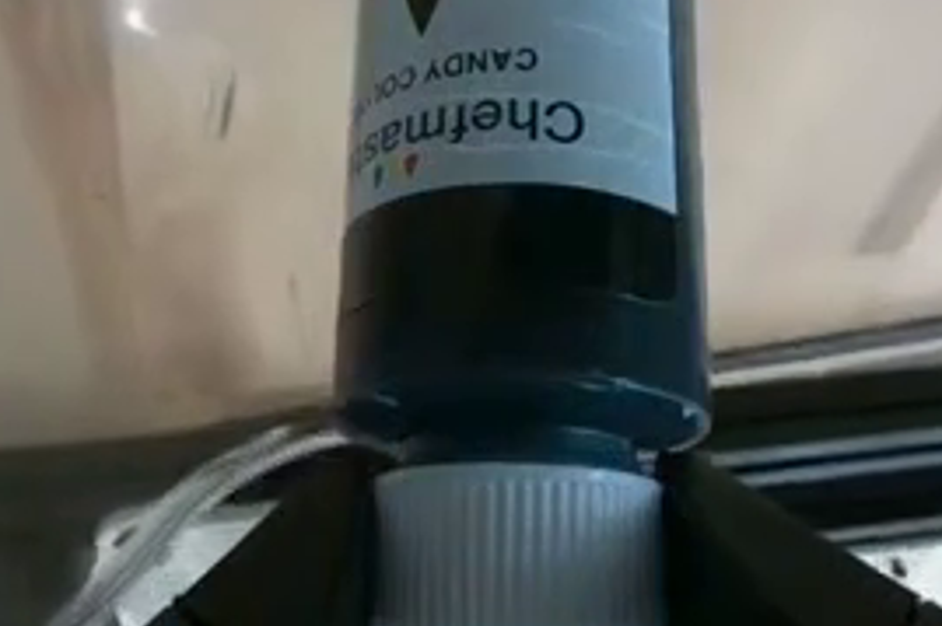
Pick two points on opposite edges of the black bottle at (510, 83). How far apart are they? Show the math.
Real size ~ 3.1 cm
Opposite edges: (358, 83), (691, 83)
Size in pixels = 691 - 358 = 333 px
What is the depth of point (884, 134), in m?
0.235
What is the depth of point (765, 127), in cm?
22.7
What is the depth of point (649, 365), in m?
0.093
